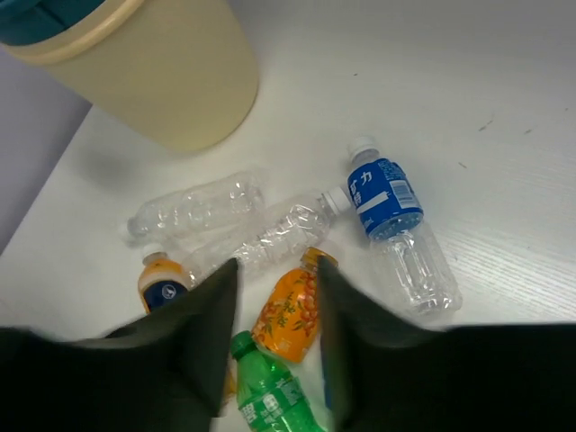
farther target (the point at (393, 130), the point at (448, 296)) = point at (393, 130)
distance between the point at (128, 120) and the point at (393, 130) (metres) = 0.324
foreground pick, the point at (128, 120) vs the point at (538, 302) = point at (538, 302)
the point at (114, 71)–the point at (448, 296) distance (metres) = 0.403
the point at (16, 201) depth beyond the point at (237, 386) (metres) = 0.263
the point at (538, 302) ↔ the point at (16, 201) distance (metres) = 0.795
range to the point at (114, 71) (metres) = 0.345
